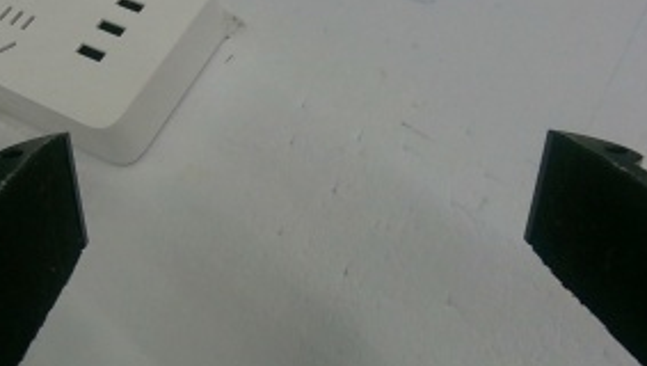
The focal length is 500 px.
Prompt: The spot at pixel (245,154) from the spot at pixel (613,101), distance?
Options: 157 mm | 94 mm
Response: 157 mm

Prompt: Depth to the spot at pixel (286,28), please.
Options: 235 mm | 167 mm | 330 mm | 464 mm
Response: 235 mm

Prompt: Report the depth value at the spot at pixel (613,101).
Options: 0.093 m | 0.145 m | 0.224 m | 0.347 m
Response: 0.224 m

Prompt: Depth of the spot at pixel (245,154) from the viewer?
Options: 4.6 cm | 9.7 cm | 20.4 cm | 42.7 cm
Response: 20.4 cm

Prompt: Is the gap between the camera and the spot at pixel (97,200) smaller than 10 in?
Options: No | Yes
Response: Yes

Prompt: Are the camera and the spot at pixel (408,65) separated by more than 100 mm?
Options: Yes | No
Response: Yes

